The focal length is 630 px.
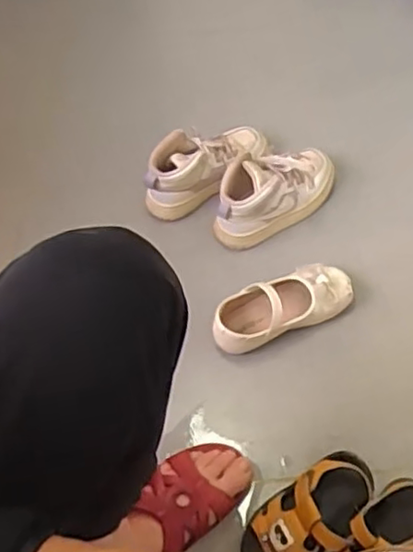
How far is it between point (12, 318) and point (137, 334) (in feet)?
0.24

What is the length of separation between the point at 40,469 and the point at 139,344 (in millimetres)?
88

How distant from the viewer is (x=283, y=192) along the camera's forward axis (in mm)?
846

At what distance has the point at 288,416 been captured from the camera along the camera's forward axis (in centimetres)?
75.8

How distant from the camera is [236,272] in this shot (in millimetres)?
851

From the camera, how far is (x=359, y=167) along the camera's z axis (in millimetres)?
910

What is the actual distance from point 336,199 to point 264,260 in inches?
5.69

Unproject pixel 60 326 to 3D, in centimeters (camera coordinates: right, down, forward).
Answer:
(-8.4, 2.8, 38.7)

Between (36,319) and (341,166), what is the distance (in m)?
0.65

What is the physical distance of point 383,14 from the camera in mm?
1229

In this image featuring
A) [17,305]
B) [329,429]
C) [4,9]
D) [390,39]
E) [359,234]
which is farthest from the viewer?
[4,9]

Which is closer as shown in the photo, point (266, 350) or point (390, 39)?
point (266, 350)

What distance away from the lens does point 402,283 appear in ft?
2.68

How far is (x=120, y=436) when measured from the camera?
0.40 meters

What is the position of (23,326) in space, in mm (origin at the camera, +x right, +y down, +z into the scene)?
(-104, 27, 383)

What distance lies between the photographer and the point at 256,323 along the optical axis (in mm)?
807

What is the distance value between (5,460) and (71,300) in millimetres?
94

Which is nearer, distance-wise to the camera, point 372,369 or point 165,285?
point 165,285

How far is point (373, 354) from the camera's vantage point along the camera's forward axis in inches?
30.73

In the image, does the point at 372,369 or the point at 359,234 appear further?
the point at 359,234

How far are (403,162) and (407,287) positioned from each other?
0.20 metres

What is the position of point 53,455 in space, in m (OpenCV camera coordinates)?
(-0.087, 0.101, 0.391)

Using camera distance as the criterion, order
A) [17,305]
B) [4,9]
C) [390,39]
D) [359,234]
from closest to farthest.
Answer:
[17,305] → [359,234] → [390,39] → [4,9]
